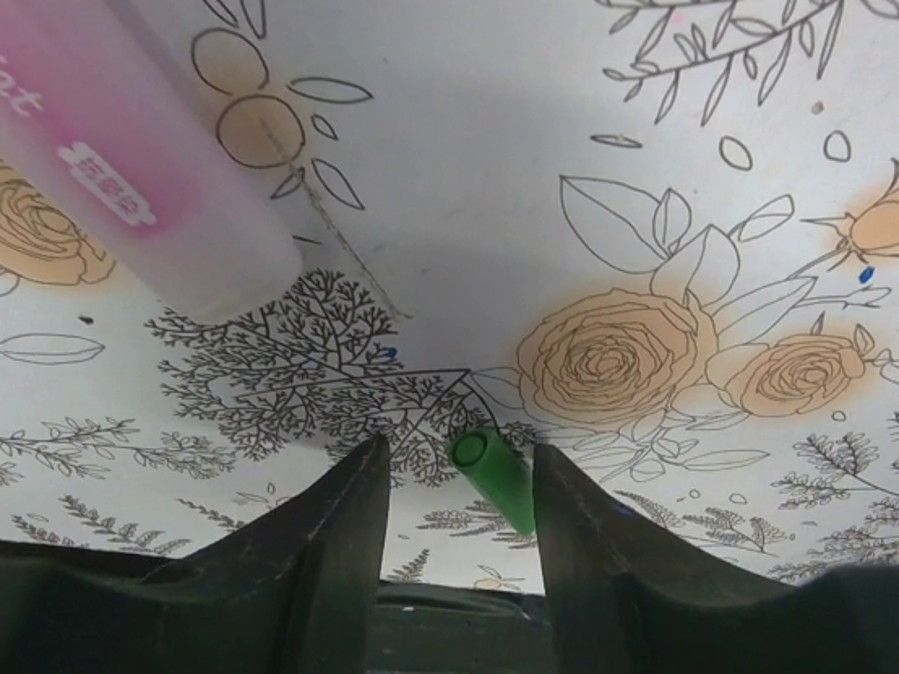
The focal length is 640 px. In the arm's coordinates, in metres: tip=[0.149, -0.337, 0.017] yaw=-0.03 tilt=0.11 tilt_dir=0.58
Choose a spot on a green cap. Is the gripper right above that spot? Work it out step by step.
Green cap: at (479, 452)
Spot straight below the gripper: (458, 454)
Gap right in the picture ≈ 0.005 m
Gap up in the picture ≈ 0.006 m
Picture right, in the arm's axes = (cos(yaw), sin(yaw)) = (cos(-0.03), sin(-0.03)) = (1.000, -0.030)
Picture up, in the arm's axes = (-sin(yaw), cos(yaw)) = (0.030, 1.000)
Move = gap right · picture right + gap up · picture up = 0.005 · (1.000, -0.030) + 0.006 · (0.030, 1.000) = (0.005, 0.006) m
New position = tip + move = (0.149, -0.337) + (0.005, 0.006) = (0.154, -0.331) m
Distance to move = √(0.005² + 0.006²) = 0.008 m
Lined up (within 0.02 m)? 0.008 < 0.02, so yes
